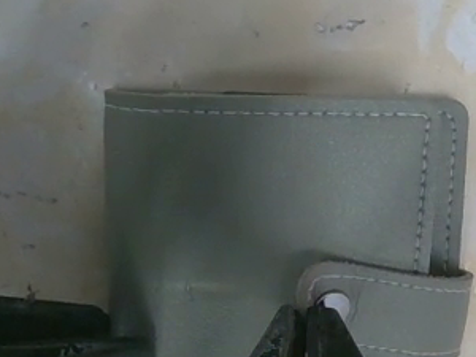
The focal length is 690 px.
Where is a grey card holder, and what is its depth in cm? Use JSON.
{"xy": [284, 195], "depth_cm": 15.5}
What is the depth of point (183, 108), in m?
0.15
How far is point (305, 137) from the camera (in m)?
0.15
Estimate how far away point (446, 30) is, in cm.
16.1
